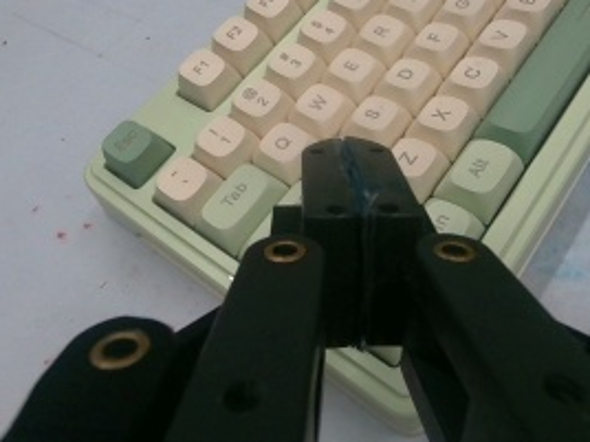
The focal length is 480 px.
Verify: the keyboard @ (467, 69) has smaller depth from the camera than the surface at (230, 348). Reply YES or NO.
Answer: NO
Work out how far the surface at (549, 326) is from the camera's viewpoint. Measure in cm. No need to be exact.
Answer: 6 cm
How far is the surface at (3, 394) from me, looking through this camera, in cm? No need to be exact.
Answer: 17 cm
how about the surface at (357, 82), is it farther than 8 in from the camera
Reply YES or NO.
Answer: NO
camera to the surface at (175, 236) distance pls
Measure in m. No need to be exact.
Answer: 0.15 m
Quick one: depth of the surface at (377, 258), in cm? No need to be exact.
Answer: 8 cm
